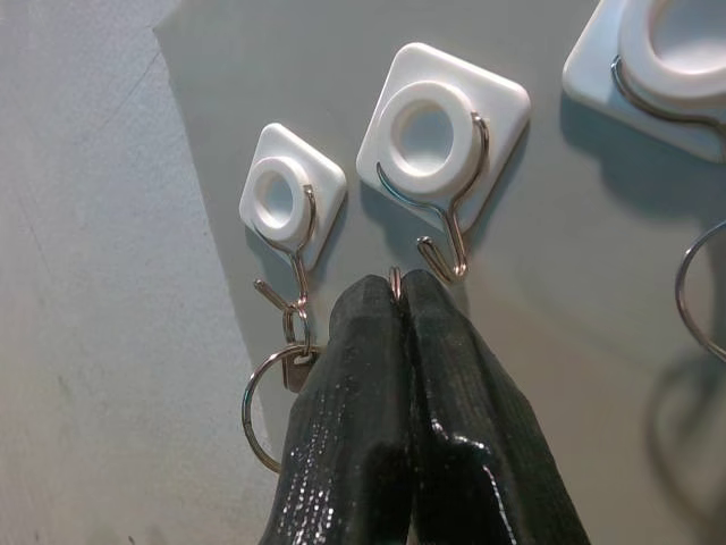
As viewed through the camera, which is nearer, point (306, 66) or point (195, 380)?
point (306, 66)

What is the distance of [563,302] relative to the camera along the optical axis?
11.8cm

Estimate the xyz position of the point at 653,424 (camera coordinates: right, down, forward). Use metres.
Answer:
(0.069, 0.038, 0.109)

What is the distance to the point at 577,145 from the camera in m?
0.11

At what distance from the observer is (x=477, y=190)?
0.409 feet

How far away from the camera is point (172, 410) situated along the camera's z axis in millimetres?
264

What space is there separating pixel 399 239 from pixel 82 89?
0.24 metres

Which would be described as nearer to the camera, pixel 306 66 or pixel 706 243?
pixel 706 243

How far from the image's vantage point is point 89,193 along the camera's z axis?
0.950ft

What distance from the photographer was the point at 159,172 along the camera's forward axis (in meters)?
0.23

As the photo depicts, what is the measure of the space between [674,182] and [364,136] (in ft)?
0.28

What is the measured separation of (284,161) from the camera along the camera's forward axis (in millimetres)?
162

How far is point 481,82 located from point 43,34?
30.7 centimetres

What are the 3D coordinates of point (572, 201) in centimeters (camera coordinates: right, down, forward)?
(5.2, -1.6, 11.4)

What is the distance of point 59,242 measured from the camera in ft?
1.09

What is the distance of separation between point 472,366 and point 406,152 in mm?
83

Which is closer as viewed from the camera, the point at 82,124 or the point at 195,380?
the point at 195,380
